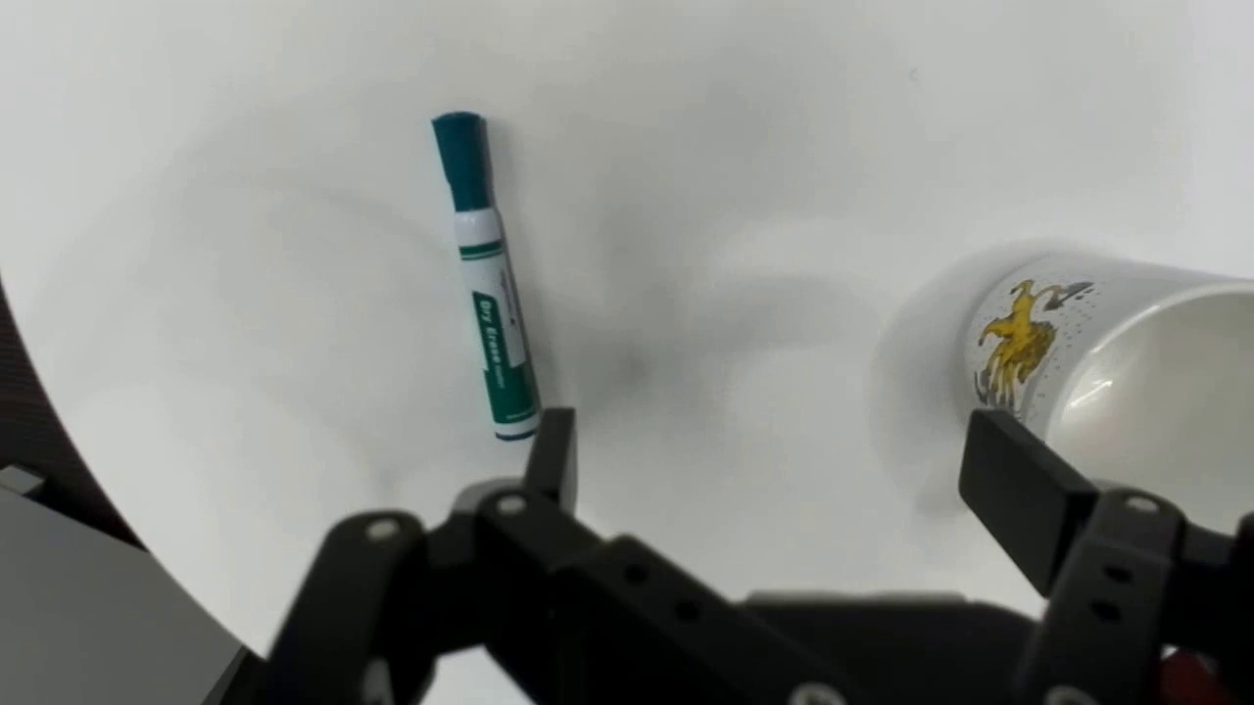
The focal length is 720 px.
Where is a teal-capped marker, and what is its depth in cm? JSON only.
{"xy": [458, 125], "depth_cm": 26.8}
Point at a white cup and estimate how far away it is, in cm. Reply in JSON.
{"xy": [1108, 344], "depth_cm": 21.3}
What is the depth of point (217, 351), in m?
0.310
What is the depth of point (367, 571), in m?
0.099
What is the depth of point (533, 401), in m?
0.308
